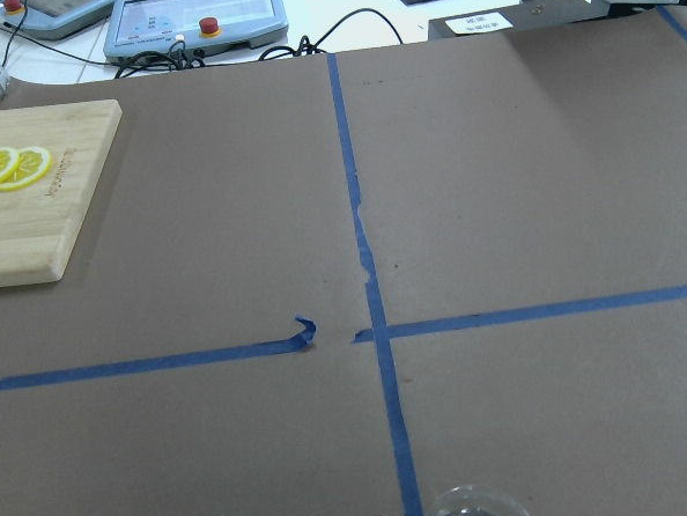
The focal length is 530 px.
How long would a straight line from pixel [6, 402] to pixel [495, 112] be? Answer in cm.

47.7

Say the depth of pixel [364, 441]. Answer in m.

0.316

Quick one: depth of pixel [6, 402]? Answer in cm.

34.9

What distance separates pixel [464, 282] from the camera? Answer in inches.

15.3

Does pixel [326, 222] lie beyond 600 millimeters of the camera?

no

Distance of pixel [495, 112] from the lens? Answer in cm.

53.0

